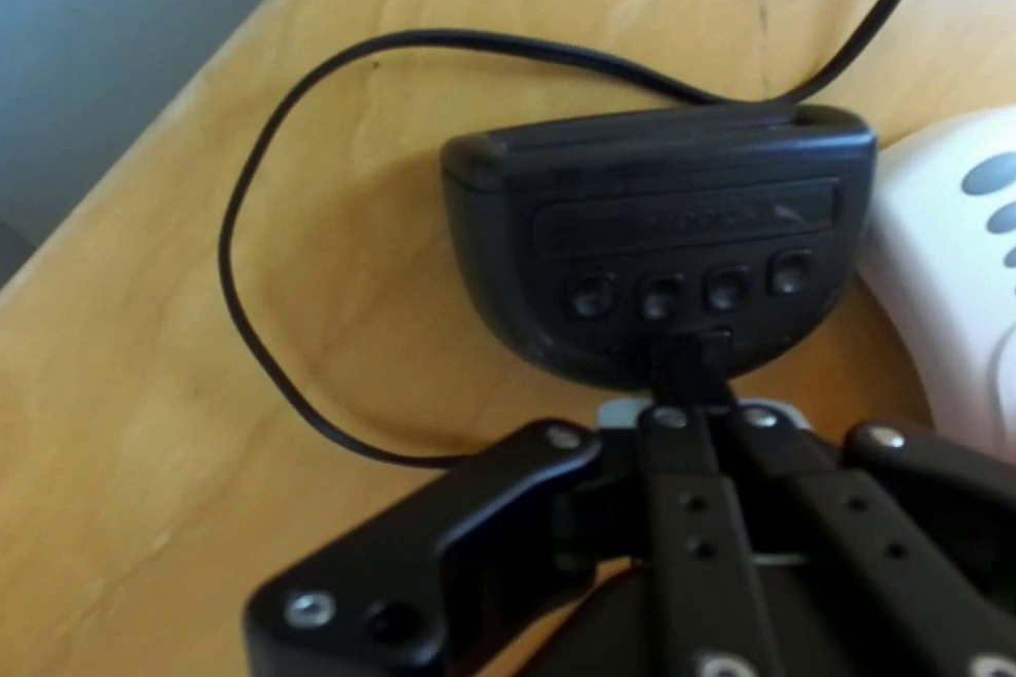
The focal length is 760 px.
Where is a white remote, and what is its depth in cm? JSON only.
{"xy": [1007, 274], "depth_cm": 18.4}
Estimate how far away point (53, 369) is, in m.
0.187
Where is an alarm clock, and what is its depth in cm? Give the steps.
Location: (675, 192)
Edge pixels: (461, 272), (864, 223)
Size in the image = √((864 − 461)² + (272 − 223)²) = 406 px
True size ≈ 8.5 cm
Depth = focal length × true size / size in the image = 760 × 8.5 / 406 = 15.9 cm
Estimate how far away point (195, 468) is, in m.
0.197
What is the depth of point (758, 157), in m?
0.147
